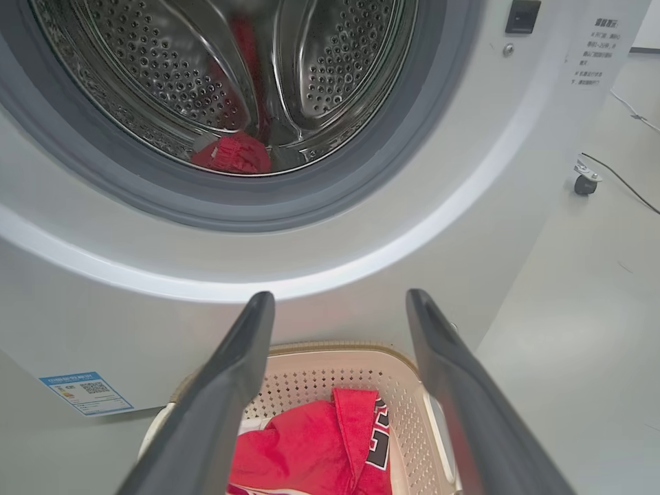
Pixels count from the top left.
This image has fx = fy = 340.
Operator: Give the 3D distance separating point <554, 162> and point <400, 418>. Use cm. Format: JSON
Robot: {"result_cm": 28}
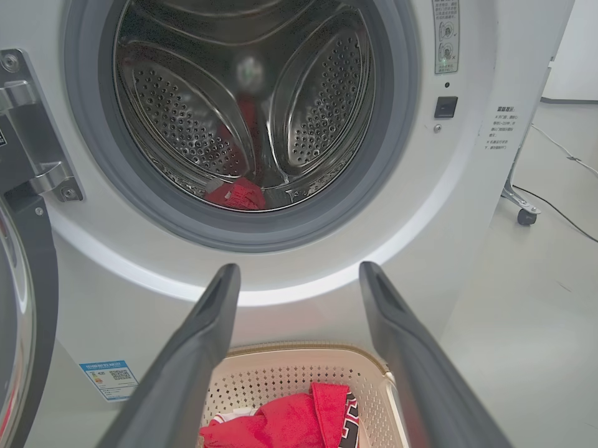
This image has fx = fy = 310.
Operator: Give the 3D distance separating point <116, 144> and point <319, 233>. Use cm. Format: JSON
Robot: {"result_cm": 22}
